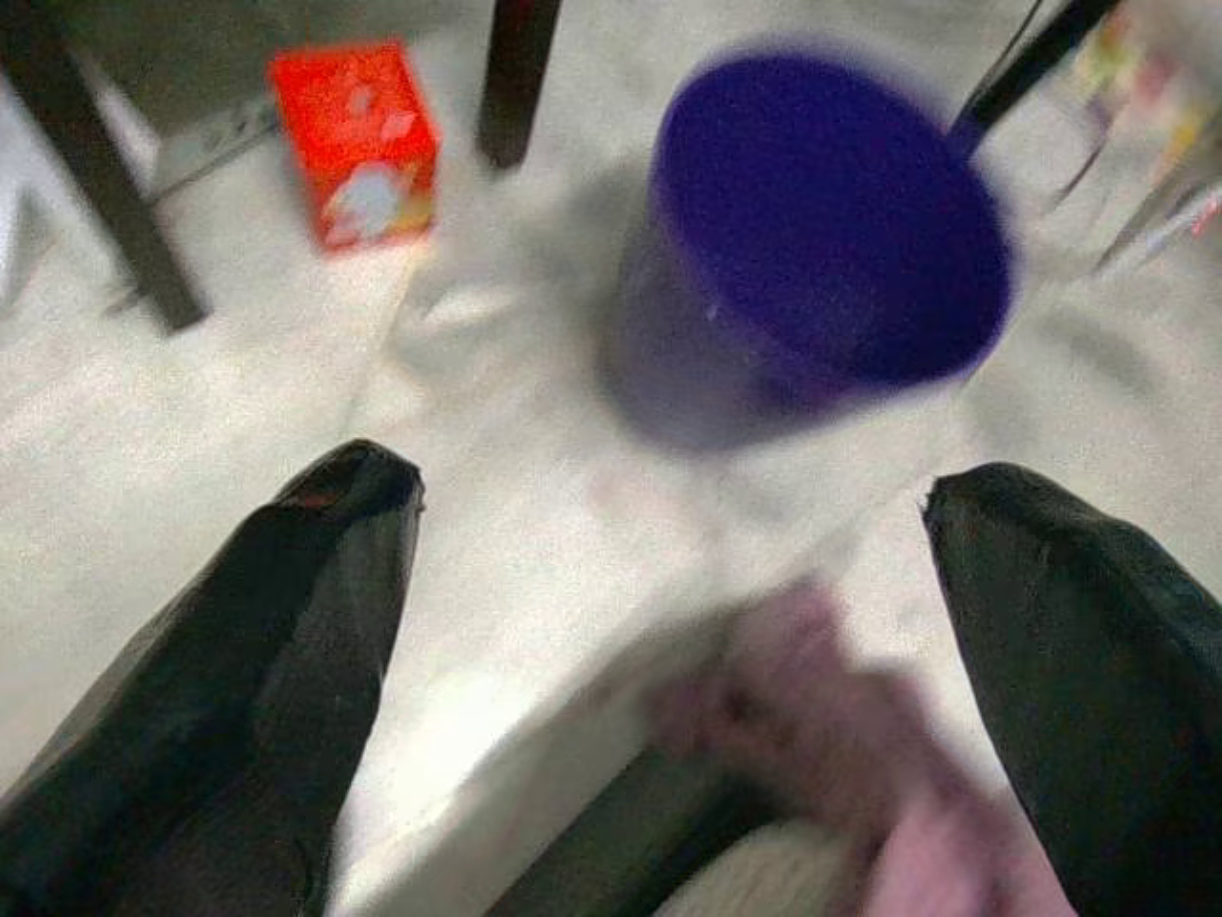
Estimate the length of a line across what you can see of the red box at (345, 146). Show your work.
True span ≈ 11.9 cm
Edge pixels: (295, 160), (431, 122)
Apparent span = √((431 − 295)² + (160 − 122)²) = 141 px
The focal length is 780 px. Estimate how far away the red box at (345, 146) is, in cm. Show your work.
Distance from the camera = focal length × true span / apparent span = 780 × 11.9 / 141 = 65.8 cm
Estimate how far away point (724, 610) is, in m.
0.731
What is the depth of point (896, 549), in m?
0.815
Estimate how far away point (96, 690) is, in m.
0.058
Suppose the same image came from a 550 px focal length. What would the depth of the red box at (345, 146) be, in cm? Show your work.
Distance from the camera = focal length × true span / apparent span = 550 × 11.9 / 141 = 46.4 cm
